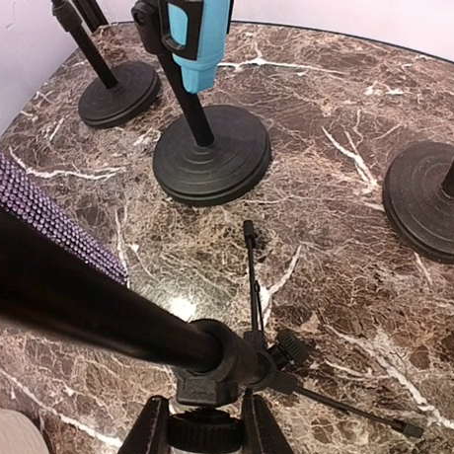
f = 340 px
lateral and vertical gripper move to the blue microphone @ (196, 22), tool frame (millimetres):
left: 4, then up: 121
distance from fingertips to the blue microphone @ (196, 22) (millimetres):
167
